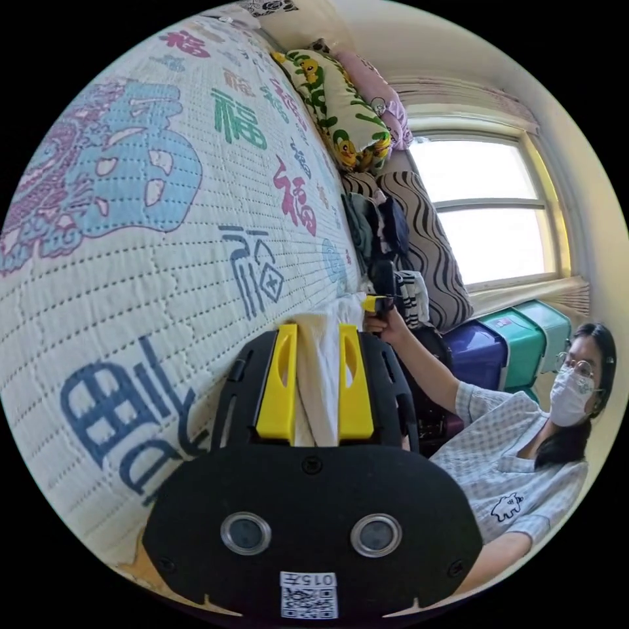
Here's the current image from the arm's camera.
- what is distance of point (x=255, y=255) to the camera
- 16.4 centimetres.
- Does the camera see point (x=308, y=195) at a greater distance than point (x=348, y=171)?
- No.
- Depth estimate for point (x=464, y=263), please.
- 141.6 centimetres.
